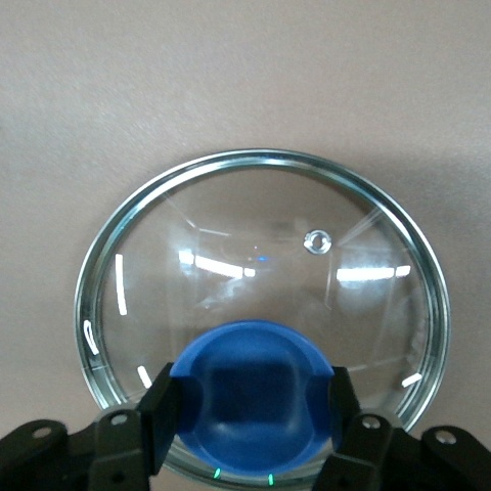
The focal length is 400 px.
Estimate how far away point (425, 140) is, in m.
0.18
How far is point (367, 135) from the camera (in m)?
0.17
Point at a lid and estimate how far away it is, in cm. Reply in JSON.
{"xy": [273, 235], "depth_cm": 18.3}
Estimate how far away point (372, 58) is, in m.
0.17
